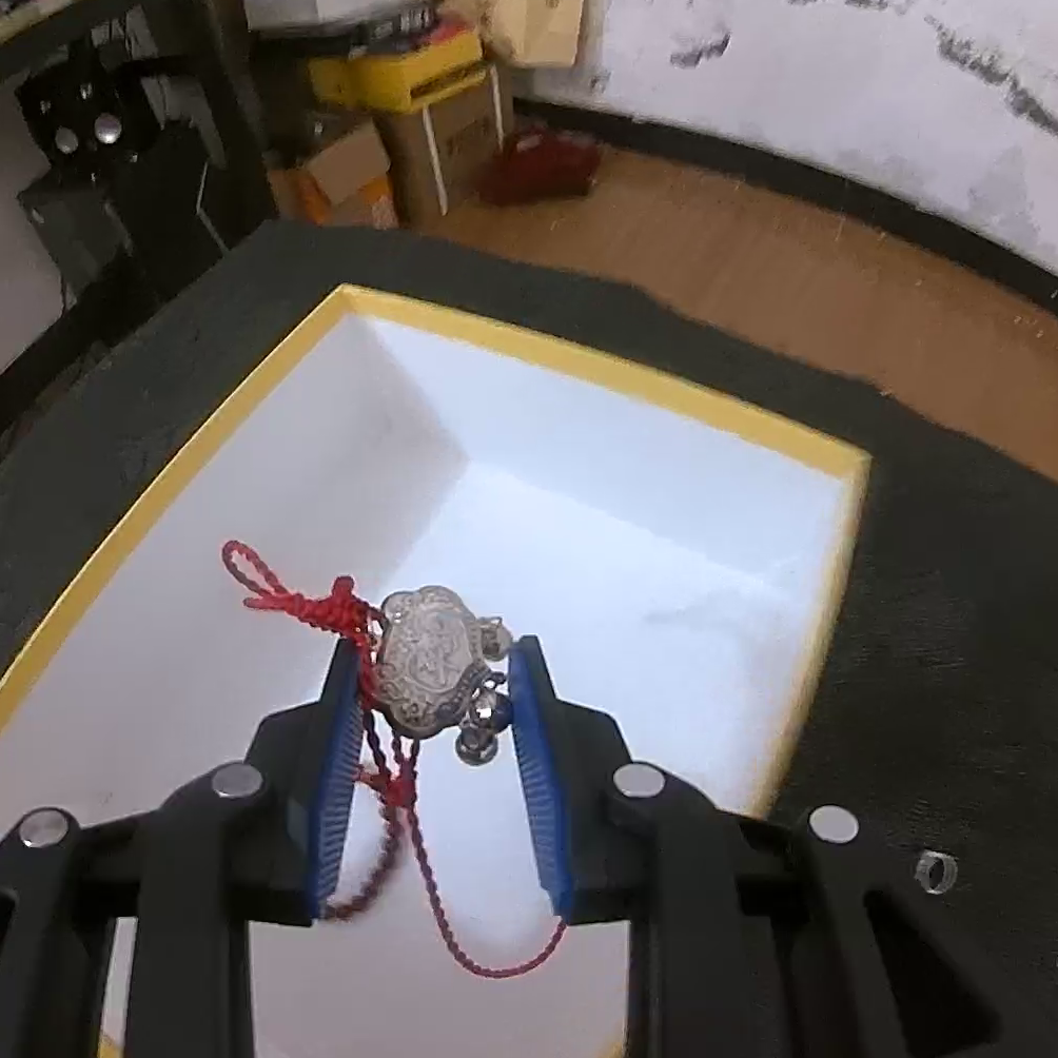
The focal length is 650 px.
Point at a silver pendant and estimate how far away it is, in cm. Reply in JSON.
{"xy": [438, 684], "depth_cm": 11.8}
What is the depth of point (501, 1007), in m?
0.202
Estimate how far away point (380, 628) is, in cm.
12.7
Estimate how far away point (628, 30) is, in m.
1.134
